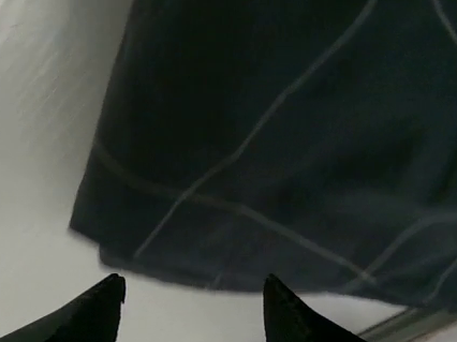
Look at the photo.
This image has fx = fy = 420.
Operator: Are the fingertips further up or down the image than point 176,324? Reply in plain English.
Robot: In the image, the fingertips appear further up.
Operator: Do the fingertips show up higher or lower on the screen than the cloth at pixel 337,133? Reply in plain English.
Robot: In the shot, the fingertips appear lower than the cloth at pixel 337,133.
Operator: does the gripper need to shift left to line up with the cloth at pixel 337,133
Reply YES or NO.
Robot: NO
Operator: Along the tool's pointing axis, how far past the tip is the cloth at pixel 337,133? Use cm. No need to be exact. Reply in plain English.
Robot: In the pointing direction, the distance still to close between the jaws and the cloth at pixel 337,133 is 3 cm.
